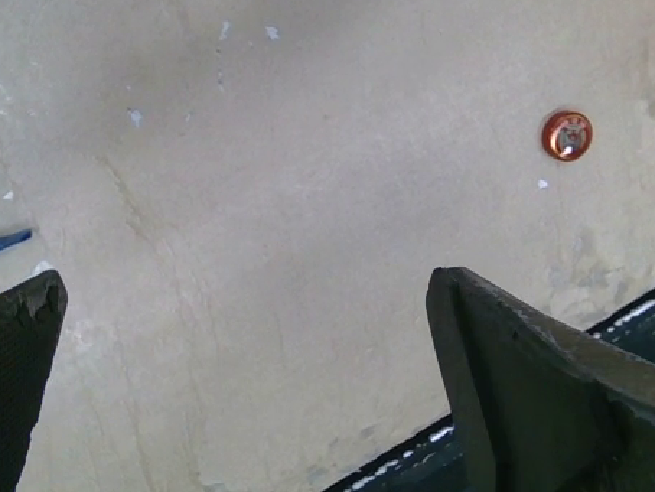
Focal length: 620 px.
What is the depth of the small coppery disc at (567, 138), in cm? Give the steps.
Actual size ≈ 2.6 cm
Endpoints: (567, 111), (567, 160)
Apparent size = 160 - 111 = 49 px
Distance from the camera = focal length · actual size / apparent size = 620 · 2.6 / 49 = 32.9 cm
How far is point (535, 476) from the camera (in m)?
0.100
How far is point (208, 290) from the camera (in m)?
0.297
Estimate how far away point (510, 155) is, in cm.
32.0
